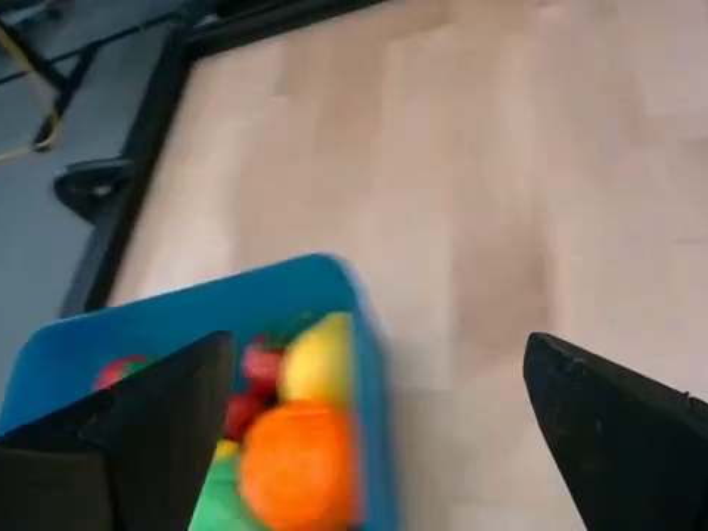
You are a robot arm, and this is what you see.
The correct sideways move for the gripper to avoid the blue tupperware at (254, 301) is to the right.
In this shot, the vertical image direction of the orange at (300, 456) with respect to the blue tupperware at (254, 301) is down.
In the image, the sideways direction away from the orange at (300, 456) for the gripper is right.
